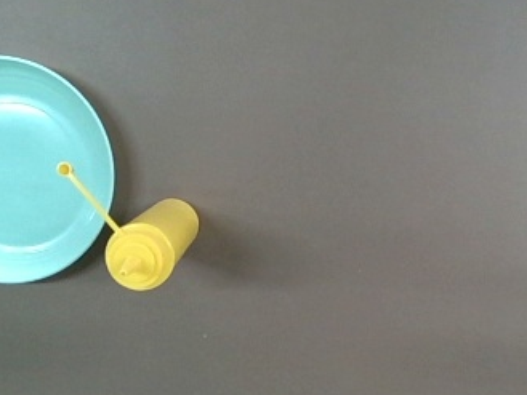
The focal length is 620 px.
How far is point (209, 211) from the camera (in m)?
0.563
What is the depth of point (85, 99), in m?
0.525
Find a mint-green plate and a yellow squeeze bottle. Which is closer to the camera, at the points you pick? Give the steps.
Mint-green plate: pixel (0, 168), depth ≈ 55.6 cm
Yellow squeeze bottle: pixel (154, 247), depth ≈ 41.4 cm
Depths: 41.4 < 55.6
Answer: yellow squeeze bottle
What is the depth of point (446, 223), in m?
0.562
